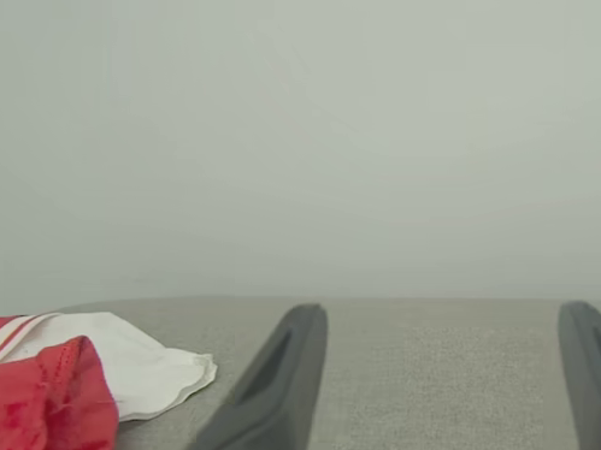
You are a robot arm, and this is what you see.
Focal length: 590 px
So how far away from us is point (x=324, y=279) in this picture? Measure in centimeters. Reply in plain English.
Point (x=324, y=279) lies at roughly 68.6cm from the camera.

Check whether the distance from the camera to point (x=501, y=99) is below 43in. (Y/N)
Y

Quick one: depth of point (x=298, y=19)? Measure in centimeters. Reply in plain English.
The estimated depth of point (x=298, y=19) from the camera is 60.1cm.

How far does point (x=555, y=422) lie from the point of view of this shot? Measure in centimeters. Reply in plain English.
From where the picture was taken, point (x=555, y=422) is about 30.6cm away.

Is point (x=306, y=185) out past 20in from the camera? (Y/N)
Y

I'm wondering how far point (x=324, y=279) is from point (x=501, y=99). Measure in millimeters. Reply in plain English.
Point (x=324, y=279) lies at a distance from point (x=501, y=99) of about 278mm.

